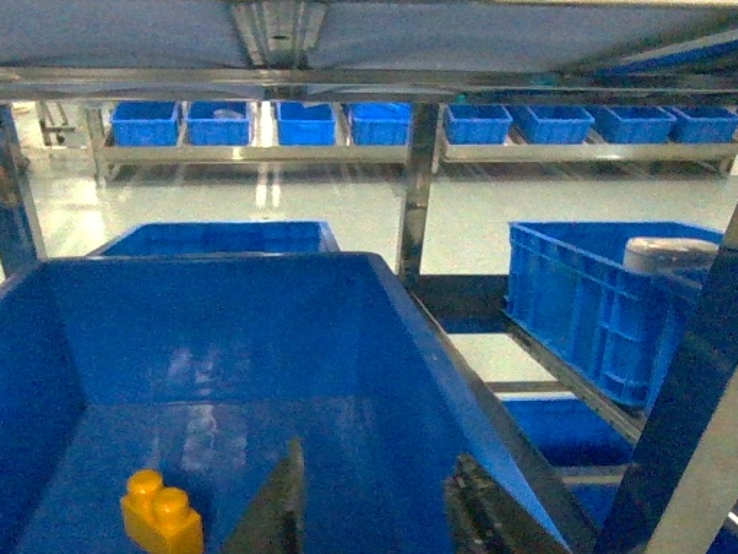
Query: You're looking through the wrist camera. How would you move to aim straight at the small glossy yellow-orange plastic brick at x=161, y=518? Reply in plain English.
Result: Move 12.3 centimeters left and 25.0 centimeters down.
Query: What's the range from the camera to the small glossy yellow-orange plastic brick at x=161, y=518? Reply in plain English.
Result: 42.3 centimeters from the camera.
